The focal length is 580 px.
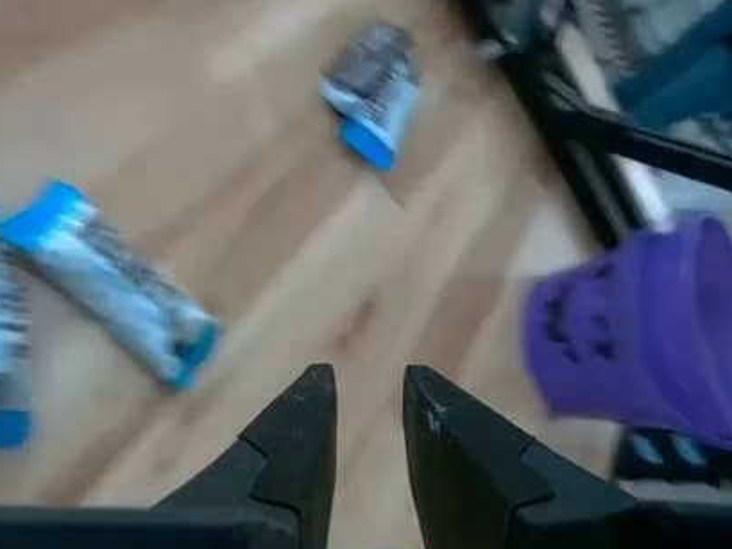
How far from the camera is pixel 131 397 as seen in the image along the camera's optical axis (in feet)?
0.724

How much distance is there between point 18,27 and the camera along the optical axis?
21.9 cm

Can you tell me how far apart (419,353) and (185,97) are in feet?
0.624

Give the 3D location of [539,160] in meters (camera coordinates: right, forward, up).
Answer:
(0.145, 0.503, 0.096)

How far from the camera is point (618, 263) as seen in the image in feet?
1.268

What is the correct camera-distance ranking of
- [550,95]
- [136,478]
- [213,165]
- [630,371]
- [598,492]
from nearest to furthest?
[598,492] → [136,478] → [213,165] → [630,371] → [550,95]

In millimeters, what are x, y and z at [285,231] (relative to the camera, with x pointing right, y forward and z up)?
(-41, 293, 22)

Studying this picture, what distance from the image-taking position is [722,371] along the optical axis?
403 mm

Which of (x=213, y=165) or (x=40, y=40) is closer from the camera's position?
(x=40, y=40)

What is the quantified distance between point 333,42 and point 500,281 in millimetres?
198

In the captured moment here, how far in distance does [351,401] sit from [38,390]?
0.501 ft

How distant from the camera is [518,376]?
0.413m

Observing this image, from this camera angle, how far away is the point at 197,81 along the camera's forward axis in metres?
0.274

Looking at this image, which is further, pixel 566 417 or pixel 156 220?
pixel 566 417

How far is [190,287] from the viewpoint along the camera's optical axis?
9.79 inches

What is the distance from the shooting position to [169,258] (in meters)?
0.245

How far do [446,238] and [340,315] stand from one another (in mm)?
113

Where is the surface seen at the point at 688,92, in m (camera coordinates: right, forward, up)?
(1.039, 1.967, 0.591)

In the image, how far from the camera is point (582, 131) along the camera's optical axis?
51.4 centimetres

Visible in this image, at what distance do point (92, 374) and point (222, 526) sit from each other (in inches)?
7.97

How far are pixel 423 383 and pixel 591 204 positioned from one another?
495 millimetres

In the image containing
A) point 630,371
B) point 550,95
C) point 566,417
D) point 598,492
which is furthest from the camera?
point 550,95

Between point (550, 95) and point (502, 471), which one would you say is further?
point (550, 95)
